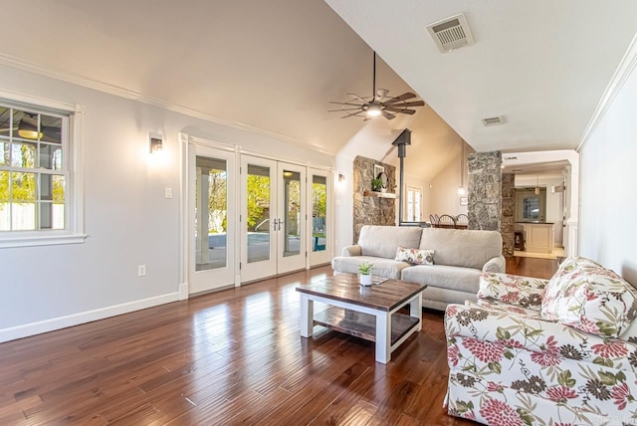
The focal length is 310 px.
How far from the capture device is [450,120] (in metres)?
4.38

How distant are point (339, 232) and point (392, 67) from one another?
15.1 ft

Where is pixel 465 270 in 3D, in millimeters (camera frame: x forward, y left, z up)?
(3623, -1691, -659)

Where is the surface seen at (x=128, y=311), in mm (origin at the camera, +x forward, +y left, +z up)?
(3607, 2174, -1124)

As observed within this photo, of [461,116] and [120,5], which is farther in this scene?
[461,116]

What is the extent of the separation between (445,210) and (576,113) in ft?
24.8

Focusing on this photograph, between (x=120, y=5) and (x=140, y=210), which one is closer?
(x=120, y=5)

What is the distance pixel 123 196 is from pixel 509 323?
3.83m

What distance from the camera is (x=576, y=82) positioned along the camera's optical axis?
115 inches

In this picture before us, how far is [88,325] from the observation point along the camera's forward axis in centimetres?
321

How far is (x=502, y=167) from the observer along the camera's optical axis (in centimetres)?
701

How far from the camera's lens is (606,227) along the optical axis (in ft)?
10.3

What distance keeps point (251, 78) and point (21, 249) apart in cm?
309

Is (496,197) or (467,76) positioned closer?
(467,76)

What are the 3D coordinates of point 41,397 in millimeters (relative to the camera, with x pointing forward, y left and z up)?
(2010, 1771, -1180)

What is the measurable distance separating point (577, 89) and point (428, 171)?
7589 millimetres

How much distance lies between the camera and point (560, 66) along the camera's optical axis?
2635mm

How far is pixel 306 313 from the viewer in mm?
2920

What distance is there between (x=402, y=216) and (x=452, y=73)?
686 centimetres

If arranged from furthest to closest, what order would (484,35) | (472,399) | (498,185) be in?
(498,185)
(484,35)
(472,399)

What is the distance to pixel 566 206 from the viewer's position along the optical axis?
8.77 m

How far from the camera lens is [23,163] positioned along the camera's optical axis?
300cm

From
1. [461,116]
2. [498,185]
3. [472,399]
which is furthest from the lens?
[498,185]
